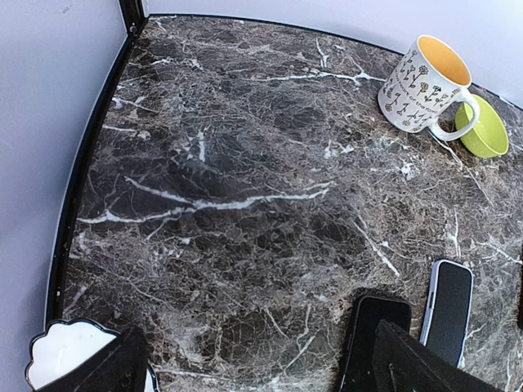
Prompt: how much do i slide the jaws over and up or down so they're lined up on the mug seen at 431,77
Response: 7.8 inches right and 4.2 inches up in the gripper's own frame.

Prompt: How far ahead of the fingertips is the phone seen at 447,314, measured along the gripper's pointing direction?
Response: Roughly 4.9 inches.

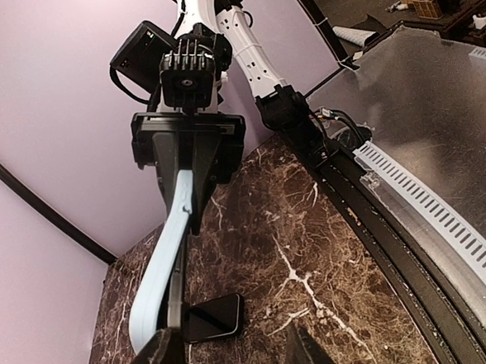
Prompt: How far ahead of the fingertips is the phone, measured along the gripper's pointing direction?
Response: Roughly 9.8 inches.

